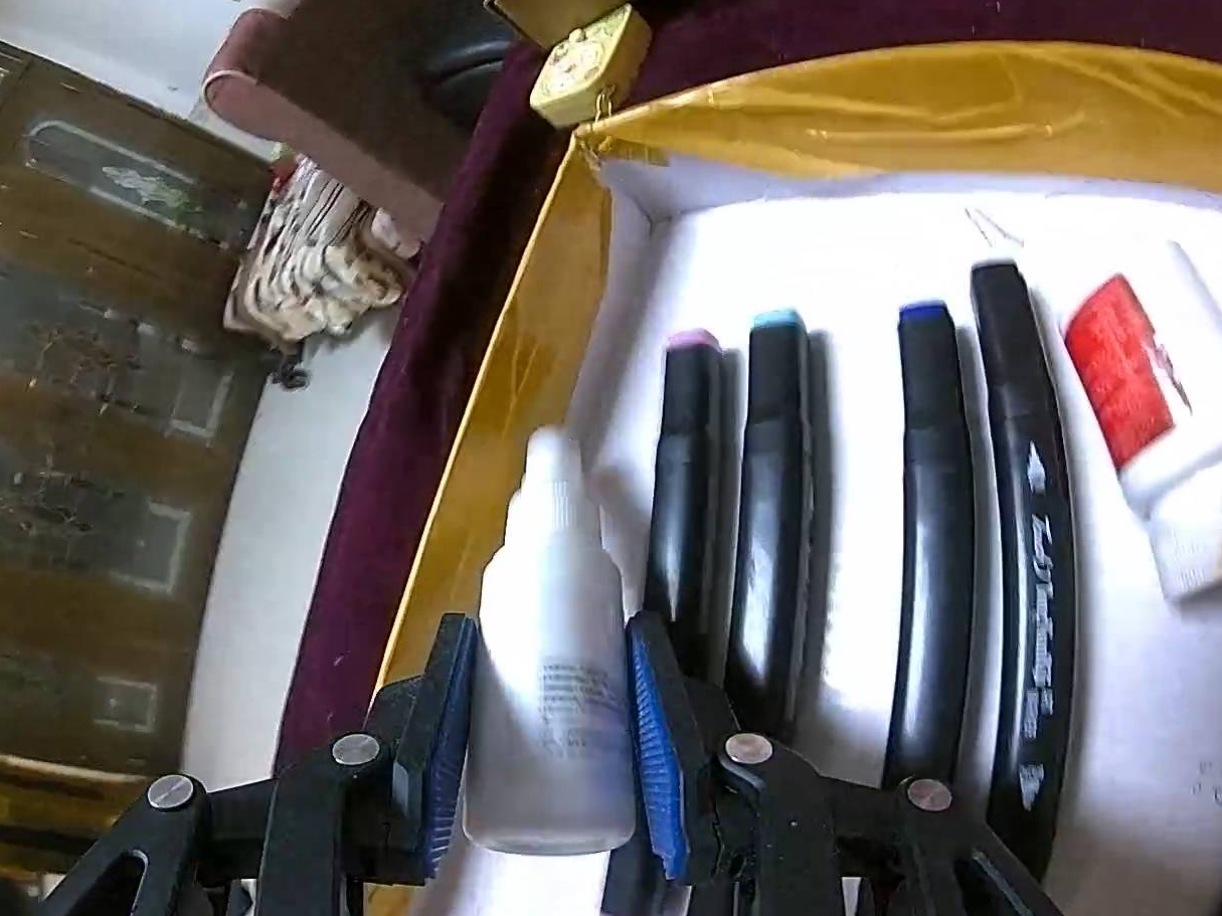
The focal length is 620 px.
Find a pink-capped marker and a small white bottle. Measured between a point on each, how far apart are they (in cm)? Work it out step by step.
Pink-capped marker: at (688, 482), depth ≈ 13.7 cm
Small white bottle: at (552, 651), depth ≈ 10.4 cm
Gap in the image plane ≈ 4.3 cm
Depth gap = 13.7 − 10.4 = 3.3 cm
Total distance = √(gap in the image plane² + depth gap²) = √(4.3² + 3.3²) = 5.4 cm
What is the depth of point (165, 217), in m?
2.349
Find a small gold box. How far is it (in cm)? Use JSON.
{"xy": [587, 62], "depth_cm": 22.1}
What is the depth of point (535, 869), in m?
0.146
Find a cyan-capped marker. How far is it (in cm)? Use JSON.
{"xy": [774, 502], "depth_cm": 12.2}
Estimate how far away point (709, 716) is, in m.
0.086
